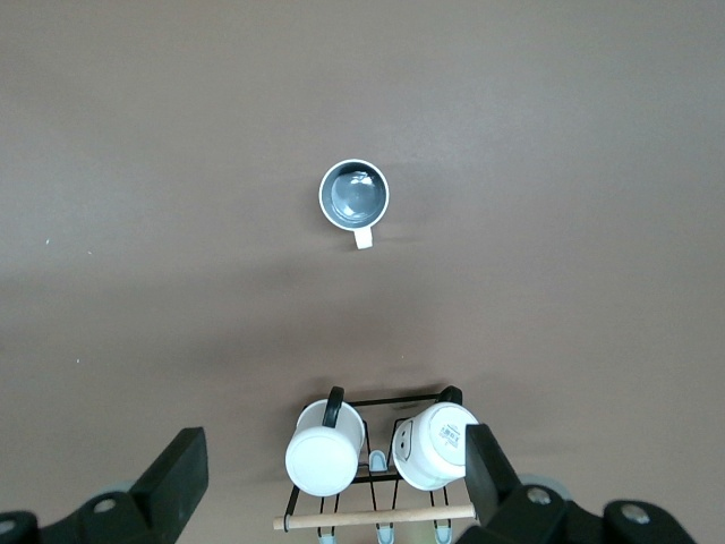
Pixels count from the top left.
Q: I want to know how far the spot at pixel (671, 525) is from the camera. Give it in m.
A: Depth: 0.092 meters.
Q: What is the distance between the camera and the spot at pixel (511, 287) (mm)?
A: 619 millimeters from the camera.
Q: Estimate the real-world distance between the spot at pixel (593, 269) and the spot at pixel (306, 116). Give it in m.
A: Close to 0.448 meters.
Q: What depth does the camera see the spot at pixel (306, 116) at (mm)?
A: Somewhere near 589 millimeters.
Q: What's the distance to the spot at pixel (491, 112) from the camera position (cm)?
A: 57.8 centimeters or so.
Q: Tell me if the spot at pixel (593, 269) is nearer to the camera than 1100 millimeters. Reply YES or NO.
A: YES
